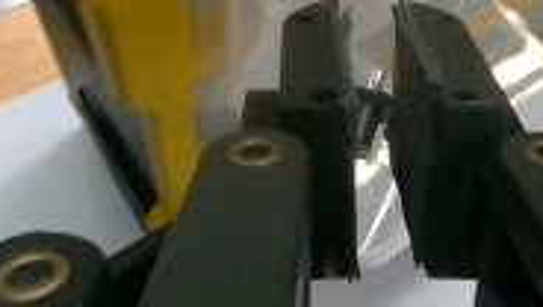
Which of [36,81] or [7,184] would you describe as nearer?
[7,184]

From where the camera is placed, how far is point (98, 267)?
0.068m

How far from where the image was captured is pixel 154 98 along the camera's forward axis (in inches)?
8.26

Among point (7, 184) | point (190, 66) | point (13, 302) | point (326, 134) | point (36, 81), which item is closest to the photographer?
point (13, 302)

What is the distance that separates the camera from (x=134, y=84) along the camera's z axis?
0.646ft

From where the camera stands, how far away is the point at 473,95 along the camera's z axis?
0.280 feet

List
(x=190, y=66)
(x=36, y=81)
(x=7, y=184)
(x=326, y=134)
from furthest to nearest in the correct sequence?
(x=36, y=81)
(x=7, y=184)
(x=190, y=66)
(x=326, y=134)

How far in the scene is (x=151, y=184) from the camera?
0.302m

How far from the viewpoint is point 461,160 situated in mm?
86

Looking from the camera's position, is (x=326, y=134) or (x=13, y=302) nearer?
(x=13, y=302)

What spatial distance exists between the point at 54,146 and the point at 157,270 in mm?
408

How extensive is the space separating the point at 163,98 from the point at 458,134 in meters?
0.143

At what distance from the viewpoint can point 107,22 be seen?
0.559 feet

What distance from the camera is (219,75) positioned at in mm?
198

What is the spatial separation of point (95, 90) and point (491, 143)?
0.796ft

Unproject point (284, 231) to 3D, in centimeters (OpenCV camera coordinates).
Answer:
(0.2, 0.8, 6.8)

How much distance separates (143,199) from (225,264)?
25.1 centimetres

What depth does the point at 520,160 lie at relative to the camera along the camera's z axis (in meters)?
0.076

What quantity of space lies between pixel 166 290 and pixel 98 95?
10.00 inches

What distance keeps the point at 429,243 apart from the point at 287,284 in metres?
0.038

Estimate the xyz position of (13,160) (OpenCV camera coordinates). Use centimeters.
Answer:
(-17.0, 0.4, 44.2)

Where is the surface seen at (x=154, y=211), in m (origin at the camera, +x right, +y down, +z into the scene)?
(-0.053, 0.026, 0.303)

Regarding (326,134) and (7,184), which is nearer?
(326,134)
